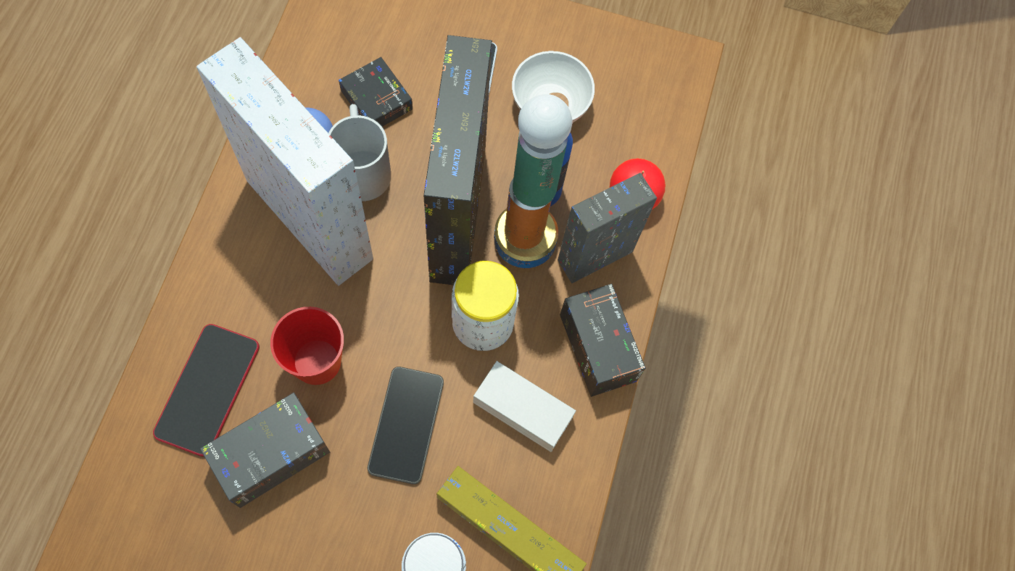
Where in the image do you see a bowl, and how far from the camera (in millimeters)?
(554, 78), 1445 millimeters

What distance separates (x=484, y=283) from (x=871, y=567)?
4.291 feet

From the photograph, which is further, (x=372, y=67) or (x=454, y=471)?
(x=372, y=67)

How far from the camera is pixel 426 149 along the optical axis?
55.42 inches

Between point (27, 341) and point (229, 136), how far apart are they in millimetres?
1178

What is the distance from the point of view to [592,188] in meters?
1.40

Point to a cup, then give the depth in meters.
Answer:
[308, 344], 1.299 meters

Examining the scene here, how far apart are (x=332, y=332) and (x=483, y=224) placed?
0.853ft

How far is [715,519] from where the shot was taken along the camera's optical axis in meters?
2.10

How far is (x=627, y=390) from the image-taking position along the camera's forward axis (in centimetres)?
130.3

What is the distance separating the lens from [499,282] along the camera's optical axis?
120.6 centimetres

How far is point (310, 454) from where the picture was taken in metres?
1.21

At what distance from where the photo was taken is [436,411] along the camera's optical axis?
1274mm

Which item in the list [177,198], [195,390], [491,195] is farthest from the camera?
[177,198]

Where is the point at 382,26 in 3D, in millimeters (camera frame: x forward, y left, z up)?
(1473, 183, 379)

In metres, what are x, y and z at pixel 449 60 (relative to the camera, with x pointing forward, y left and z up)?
(1.143, 0.066, 0.256)

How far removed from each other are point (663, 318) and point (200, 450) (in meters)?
1.24

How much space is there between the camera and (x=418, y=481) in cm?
124.3

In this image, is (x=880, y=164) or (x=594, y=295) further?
(x=880, y=164)
